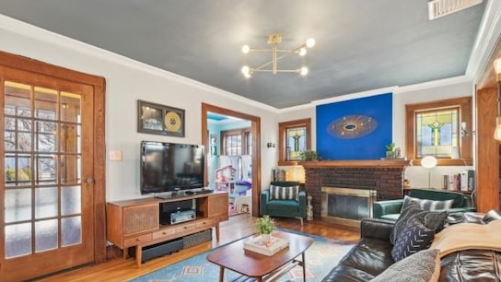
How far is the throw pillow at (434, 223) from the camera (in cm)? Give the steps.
Edge pixels: (424, 219), (447, 219)
Actual size ≈ 16.7 cm
Size in the image = 447 - 424 = 23 px
Focal length ≈ 250 px
Depth = focal length * actual size / size in the image = 250 * 16.7 / 23 = 181.5 cm
